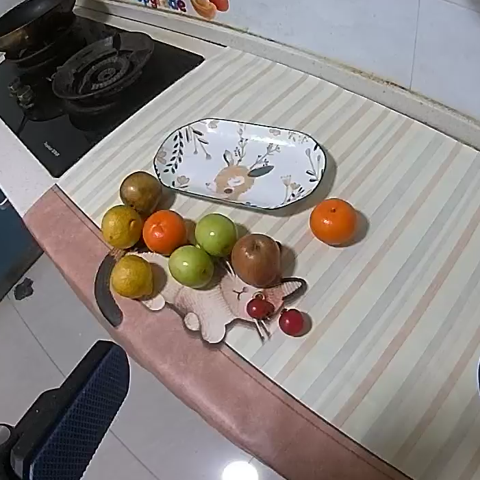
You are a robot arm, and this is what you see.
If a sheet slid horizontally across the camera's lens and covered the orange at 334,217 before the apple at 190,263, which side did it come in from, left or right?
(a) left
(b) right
b
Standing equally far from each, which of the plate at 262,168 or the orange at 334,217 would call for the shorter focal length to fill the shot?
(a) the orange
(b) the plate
b
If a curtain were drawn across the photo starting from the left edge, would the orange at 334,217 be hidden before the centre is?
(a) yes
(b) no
b
